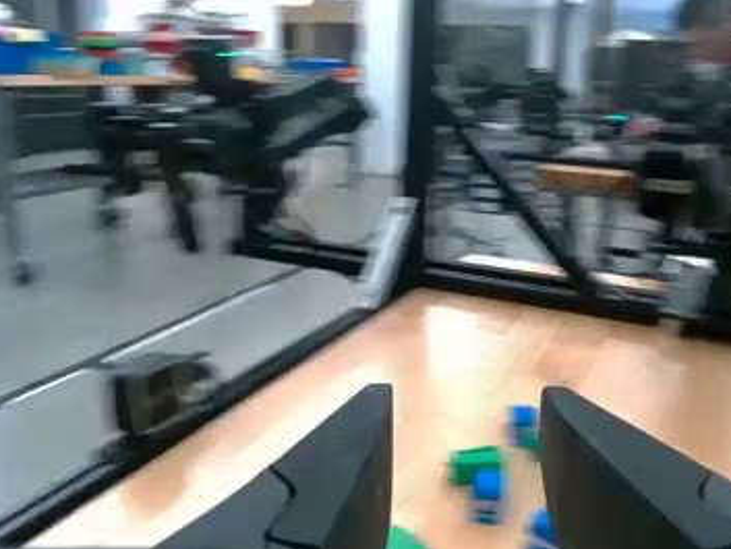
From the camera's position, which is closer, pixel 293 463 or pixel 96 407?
pixel 293 463

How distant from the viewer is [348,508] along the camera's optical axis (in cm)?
6.7

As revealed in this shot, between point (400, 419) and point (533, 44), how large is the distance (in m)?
3.815

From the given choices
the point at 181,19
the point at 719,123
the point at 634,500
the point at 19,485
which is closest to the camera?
the point at 634,500

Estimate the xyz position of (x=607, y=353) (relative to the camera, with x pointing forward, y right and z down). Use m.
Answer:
(0.632, 0.235, 0.076)

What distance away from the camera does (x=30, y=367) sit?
7.878 ft

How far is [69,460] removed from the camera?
6.291 ft

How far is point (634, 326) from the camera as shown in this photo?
27.58 inches

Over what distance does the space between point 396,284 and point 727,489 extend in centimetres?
75.0

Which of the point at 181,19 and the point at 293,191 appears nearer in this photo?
the point at 293,191

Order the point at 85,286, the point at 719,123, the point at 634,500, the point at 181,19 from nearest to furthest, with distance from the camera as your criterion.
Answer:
the point at 634,500 → the point at 719,123 → the point at 85,286 → the point at 181,19

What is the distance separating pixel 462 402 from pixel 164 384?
22.6cm

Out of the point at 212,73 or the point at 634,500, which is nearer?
the point at 634,500

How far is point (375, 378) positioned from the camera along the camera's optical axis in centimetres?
57.6

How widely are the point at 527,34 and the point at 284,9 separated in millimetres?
1743

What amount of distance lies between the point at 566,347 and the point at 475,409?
17.2cm

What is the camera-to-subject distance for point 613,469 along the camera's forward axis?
0.243 feet

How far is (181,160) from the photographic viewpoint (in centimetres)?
78.7

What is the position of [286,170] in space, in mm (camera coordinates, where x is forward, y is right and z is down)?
(934, -105, -141)

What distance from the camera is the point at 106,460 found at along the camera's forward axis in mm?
433

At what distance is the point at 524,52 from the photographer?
392.9cm

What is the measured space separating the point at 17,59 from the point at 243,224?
2.610 meters

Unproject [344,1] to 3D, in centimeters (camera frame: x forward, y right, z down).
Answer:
(451.3, -12.6, -179.7)
